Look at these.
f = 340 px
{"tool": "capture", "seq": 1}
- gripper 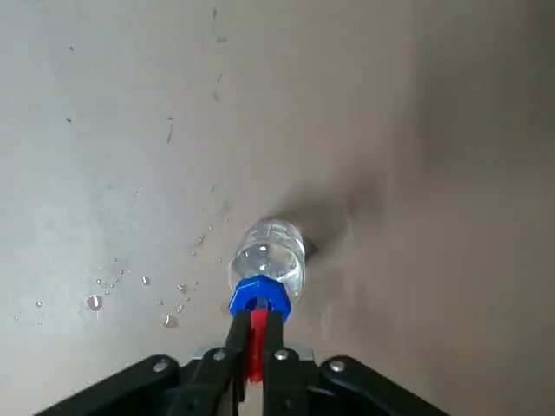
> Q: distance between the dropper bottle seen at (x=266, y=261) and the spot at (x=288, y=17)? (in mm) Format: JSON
{"estimate_mm": 184}
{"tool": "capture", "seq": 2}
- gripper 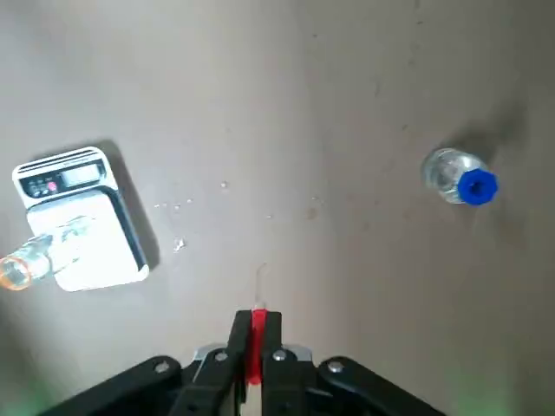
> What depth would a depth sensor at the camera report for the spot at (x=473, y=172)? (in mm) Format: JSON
{"estimate_mm": 328}
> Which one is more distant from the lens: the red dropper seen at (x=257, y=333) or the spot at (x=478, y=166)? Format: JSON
{"estimate": "spot at (x=478, y=166)"}
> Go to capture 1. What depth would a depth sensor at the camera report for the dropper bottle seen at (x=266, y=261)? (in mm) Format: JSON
{"estimate_mm": 222}
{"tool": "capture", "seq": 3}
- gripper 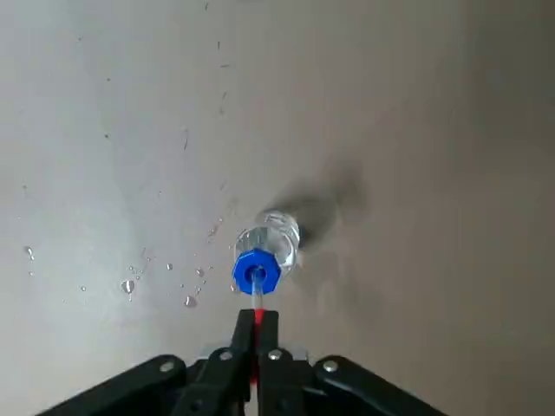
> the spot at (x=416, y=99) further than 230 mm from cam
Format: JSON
{"estimate": true}
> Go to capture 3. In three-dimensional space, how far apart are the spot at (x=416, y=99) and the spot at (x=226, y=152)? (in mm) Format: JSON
{"estimate_mm": 190}
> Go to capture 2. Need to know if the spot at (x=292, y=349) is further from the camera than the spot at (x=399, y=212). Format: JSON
{"estimate": false}
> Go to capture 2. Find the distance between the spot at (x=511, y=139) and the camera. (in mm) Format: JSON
{"estimate_mm": 411}
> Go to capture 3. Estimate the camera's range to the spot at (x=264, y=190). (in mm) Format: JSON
{"estimate_mm": 345}
